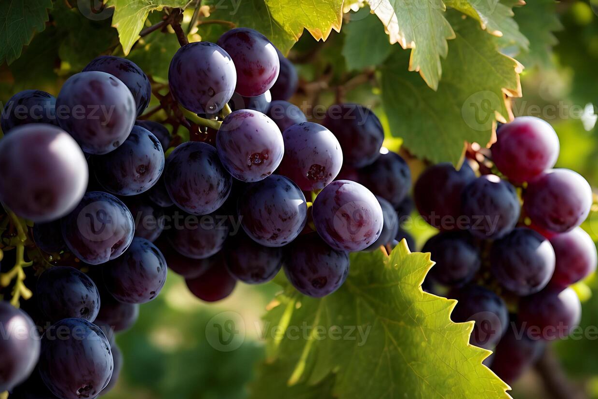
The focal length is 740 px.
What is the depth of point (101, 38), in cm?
22.0
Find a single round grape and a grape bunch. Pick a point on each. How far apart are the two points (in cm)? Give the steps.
Single round grape: pixel (39, 172), depth ≈ 14.5 cm
Grape bunch: pixel (509, 242), depth ≈ 23.2 cm
Gap across the image ≈ 11.5 cm
Depth gap = 23.2 - 14.5 = 8.7 cm
Distance = sqrt(gap across the image^2 + depth gap^2) = sqrt(11.5^2 + 8.7^2) = 14.4 cm
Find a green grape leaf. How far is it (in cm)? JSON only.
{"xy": [454, 96], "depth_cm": 23.6}
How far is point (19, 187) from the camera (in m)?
0.145
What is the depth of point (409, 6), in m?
0.200
